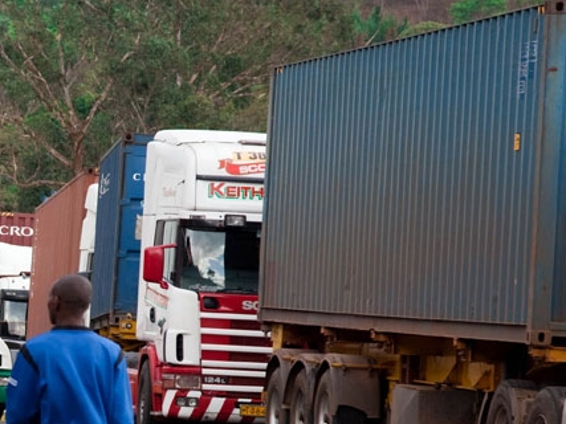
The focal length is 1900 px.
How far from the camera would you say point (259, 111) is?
6069 centimetres

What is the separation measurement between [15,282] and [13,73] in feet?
69.7

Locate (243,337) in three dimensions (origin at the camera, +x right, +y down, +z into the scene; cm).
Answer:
(-50, 158, 2399)

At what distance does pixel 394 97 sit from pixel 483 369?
3189 millimetres

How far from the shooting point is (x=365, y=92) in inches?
777

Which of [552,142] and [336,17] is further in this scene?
[336,17]

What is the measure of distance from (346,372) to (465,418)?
220 centimetres

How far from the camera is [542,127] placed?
15.1 meters

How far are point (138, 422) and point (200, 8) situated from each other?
1447 inches

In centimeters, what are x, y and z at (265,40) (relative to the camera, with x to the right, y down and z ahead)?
(-57, -567, 6290)

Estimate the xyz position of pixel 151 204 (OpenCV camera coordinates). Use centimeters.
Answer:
(-169, -9, 2451)

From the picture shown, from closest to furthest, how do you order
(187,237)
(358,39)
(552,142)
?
(552,142) < (187,237) < (358,39)

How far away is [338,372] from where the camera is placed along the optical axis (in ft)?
65.7

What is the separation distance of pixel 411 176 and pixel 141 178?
346 inches

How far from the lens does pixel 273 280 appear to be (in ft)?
73.2

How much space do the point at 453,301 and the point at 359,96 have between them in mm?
3611

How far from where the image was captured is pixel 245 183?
2396 cm

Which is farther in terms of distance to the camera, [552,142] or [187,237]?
[187,237]

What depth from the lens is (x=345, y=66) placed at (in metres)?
20.4

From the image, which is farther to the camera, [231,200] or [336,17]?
[336,17]

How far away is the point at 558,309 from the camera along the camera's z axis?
15.1 metres

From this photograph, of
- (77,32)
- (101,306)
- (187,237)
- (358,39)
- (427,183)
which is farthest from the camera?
(358,39)

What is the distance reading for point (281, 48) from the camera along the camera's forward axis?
208ft
